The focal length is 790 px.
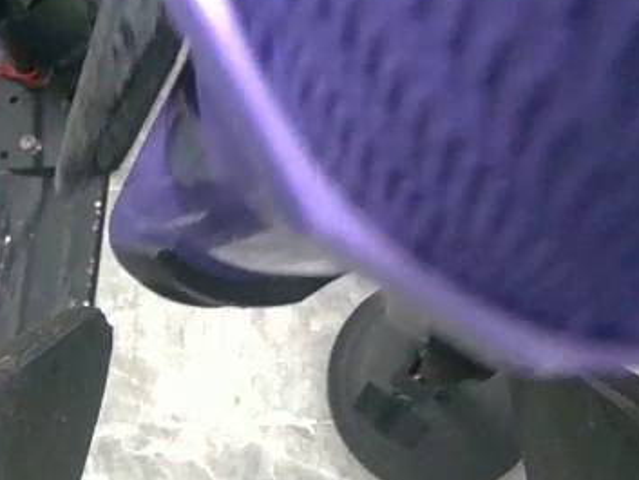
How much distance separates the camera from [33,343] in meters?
0.122

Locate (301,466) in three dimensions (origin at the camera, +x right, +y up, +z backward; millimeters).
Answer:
(-10, -122, -424)

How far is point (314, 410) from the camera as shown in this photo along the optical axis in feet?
1.421

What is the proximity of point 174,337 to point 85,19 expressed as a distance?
21.9 cm

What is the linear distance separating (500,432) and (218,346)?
163 millimetres

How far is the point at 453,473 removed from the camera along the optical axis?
40.3 centimetres

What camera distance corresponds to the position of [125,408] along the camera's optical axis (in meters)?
0.449

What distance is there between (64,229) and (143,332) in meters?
0.088

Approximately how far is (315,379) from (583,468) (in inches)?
13.40

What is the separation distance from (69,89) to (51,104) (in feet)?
0.050

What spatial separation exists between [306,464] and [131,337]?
12.8 cm

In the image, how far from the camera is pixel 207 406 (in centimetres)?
44.3

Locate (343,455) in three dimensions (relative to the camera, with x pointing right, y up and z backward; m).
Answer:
(0.013, -0.115, -0.422)

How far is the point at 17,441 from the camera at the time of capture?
0.366 feet

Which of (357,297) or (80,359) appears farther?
(357,297)

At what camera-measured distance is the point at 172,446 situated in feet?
1.438

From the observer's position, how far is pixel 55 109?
0.512m

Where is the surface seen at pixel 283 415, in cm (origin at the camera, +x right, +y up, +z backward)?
(-2.0, -9.7, -43.5)

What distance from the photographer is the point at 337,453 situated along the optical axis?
0.423m
